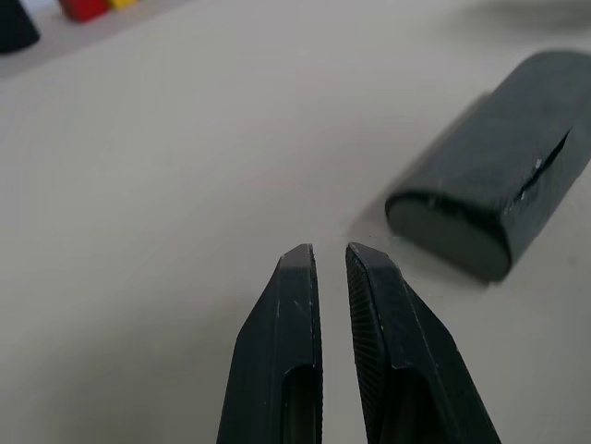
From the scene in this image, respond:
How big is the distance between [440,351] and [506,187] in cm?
10.9

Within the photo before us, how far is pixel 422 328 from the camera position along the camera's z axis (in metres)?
0.06

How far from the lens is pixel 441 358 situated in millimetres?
60

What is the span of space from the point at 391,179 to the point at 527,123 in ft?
0.22

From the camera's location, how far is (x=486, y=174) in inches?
6.01

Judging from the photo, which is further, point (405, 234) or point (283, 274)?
point (405, 234)

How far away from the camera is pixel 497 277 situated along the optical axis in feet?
0.49

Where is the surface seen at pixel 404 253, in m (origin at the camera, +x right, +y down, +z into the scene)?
(0.051, 0.015, 0.171)

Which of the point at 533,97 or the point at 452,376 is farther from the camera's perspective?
the point at 533,97

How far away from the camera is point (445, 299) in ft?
0.50

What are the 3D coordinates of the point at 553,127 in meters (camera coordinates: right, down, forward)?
(0.119, -0.044, 0.167)

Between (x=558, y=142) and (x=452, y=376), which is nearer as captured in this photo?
(x=452, y=376)

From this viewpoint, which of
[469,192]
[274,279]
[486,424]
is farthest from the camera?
[469,192]

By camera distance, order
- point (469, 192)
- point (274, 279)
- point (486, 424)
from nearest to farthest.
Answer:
point (486, 424) → point (274, 279) → point (469, 192)

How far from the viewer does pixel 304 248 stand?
0.09 m

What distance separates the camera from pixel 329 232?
0.18m

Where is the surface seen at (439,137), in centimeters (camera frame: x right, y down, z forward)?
(8.4, -5.0, 21.4)

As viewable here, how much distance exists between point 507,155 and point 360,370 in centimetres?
12.9

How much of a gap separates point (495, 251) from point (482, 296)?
0.81 inches

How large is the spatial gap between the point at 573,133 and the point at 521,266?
0.07 metres

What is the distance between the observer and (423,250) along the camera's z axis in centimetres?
17.1

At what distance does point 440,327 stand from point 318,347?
2.3cm

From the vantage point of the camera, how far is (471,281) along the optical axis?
0.16 m
